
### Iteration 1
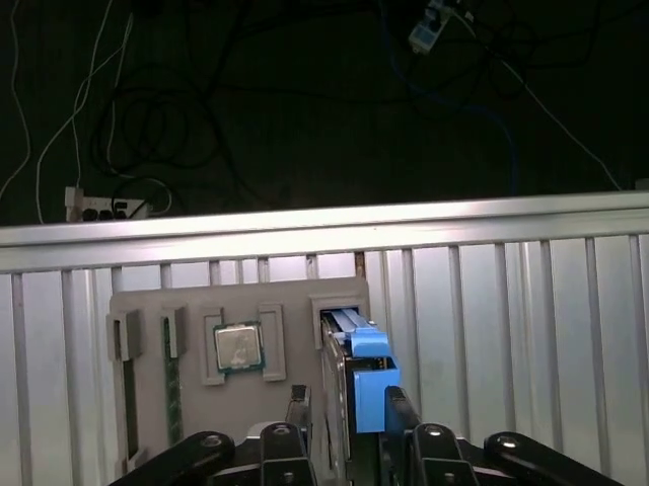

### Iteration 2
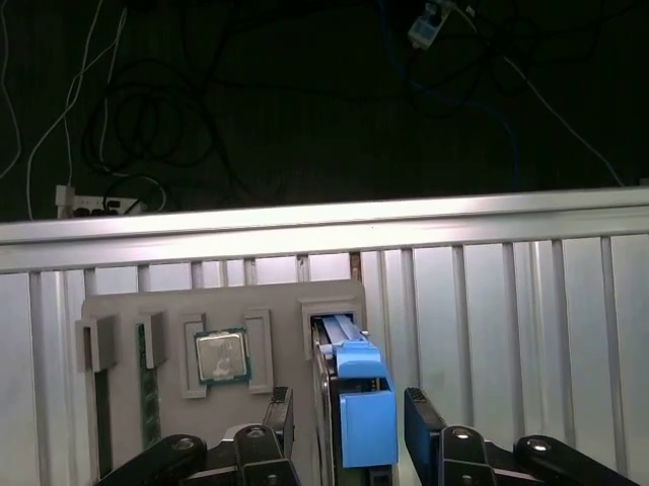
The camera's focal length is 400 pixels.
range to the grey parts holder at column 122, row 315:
28.7 cm
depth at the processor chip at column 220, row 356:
27.8 cm
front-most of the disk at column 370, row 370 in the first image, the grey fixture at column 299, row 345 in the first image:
the disk
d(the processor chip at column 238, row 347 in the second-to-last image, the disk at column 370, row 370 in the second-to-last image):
16.1 cm
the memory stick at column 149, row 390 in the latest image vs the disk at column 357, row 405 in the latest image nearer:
the disk
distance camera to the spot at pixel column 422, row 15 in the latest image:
112.8 cm
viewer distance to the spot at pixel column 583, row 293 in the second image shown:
31.0 cm
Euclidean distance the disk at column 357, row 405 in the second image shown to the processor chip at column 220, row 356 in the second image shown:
16.0 cm
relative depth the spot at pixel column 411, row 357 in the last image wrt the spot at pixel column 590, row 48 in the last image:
-86.1 cm
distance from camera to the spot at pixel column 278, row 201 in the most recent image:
112.4 cm
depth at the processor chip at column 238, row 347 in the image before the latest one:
30.6 cm
